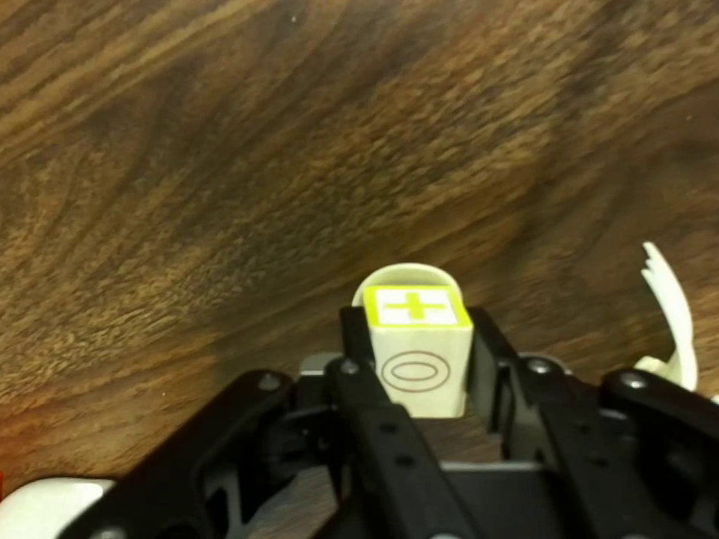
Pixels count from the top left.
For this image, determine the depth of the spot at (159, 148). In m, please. 0.169
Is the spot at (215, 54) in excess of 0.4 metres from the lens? no
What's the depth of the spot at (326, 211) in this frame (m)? 0.178
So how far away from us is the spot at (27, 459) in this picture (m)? 0.224
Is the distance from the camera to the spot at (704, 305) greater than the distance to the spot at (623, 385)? yes
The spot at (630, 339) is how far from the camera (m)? 0.197
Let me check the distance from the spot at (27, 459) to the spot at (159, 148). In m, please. 0.154
